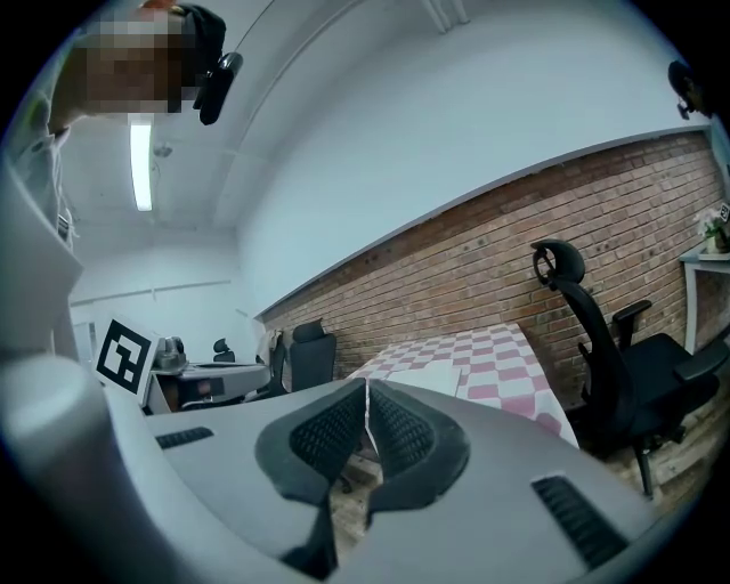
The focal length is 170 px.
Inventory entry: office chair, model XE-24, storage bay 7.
What's the range from the camera to the spot at (429, 378), in meters?
The camera's distance to the spot at (429, 378) comes out to 0.555 m.
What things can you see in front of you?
I can see black office chairs, a table with a checkered cloth, a brick wall, a ceiling light, a black-and-white square marker and a plant with flowers.
I need the actual distance from point (477, 317) to the spot at (429, 378), not the on-screen one. Answer in meters.
The vector from point (477, 317) to the spot at (429, 378) has a length of 0.510 m.
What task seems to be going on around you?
A person seems to be holding or handling the gripper in an office-like room, but no specific task is clear.
Along the viewing direction, how far away is point (502, 333), in meters?
Measured from the camera, point (502, 333) is 0.663 m away.
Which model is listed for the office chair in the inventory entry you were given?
The office chair is listed as model XE-24.
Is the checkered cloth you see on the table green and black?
No, it's pink and white.
